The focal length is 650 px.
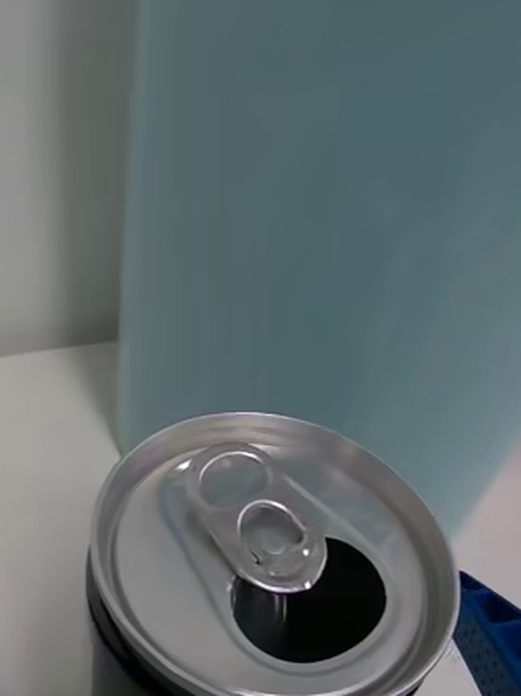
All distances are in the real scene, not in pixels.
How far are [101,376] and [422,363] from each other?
0.156 metres

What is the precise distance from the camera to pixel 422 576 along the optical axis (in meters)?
0.089

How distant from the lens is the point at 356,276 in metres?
0.149

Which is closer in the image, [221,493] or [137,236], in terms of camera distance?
[221,493]

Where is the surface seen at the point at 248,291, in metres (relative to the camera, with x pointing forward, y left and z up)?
(0.160, 0.003, 0.014)

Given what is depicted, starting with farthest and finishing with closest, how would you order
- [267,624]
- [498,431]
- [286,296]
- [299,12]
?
[498,431], [286,296], [299,12], [267,624]

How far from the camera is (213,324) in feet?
0.557

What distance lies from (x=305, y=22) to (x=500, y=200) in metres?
0.052

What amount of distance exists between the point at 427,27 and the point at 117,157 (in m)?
0.156

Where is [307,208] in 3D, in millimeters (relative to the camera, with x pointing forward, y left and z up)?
(144, -10, 30)

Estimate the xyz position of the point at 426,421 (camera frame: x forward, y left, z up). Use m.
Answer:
(0.173, -0.043, -0.020)

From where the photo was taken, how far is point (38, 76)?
0.734 feet

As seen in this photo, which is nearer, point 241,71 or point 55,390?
point 241,71

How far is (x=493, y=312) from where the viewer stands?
0.156m

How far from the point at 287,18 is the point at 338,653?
11.1cm

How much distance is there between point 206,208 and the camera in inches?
6.21

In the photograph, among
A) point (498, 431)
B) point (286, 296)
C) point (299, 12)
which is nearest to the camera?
point (299, 12)

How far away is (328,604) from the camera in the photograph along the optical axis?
0.084 m

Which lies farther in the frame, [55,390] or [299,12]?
[55,390]

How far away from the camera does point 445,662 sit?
0.625 ft

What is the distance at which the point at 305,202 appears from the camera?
14.4 cm

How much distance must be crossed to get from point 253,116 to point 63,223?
14.0 centimetres

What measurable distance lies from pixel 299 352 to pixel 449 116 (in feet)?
0.199
